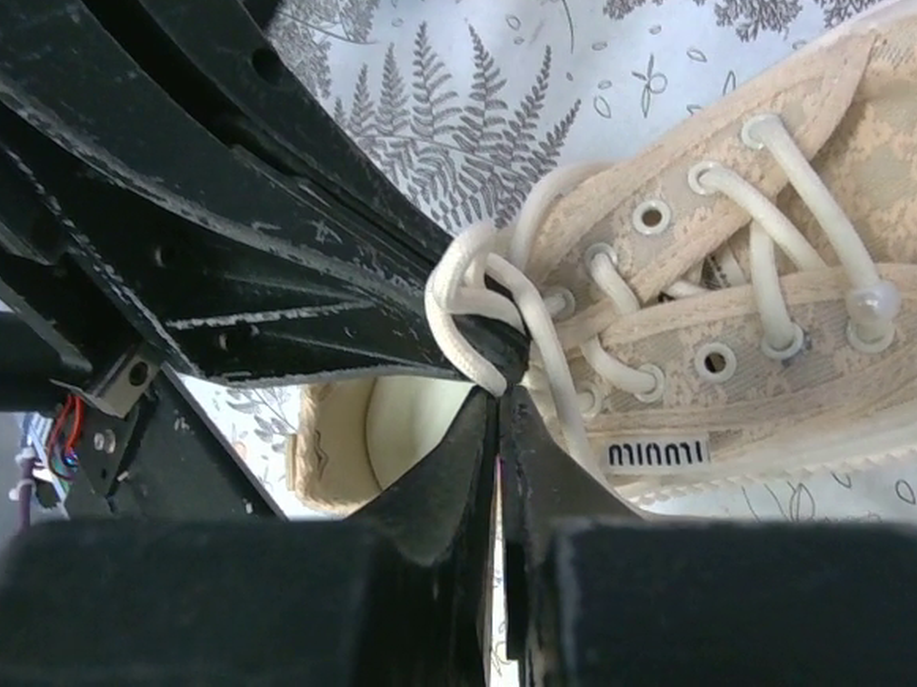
Taken left-right from the claw, the shoe @ <838, 288> is located 6.9 cm right.
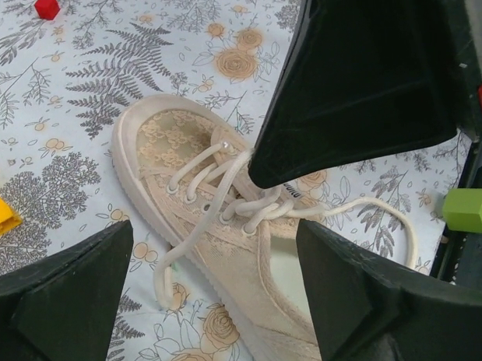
Taken left-right from the claw, the small lime-green cube @ <466, 206> is located 19.6 cm right.
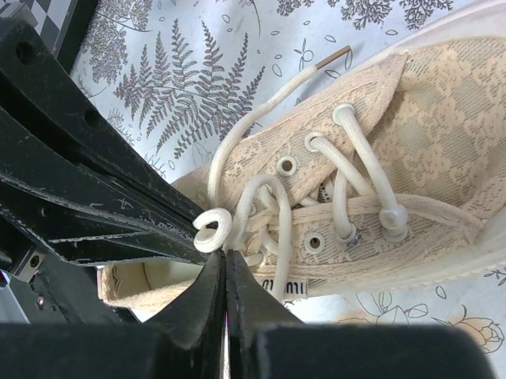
Taken left-right from the claw, the shoe @ <420, 172> is located 7.7 cm right.
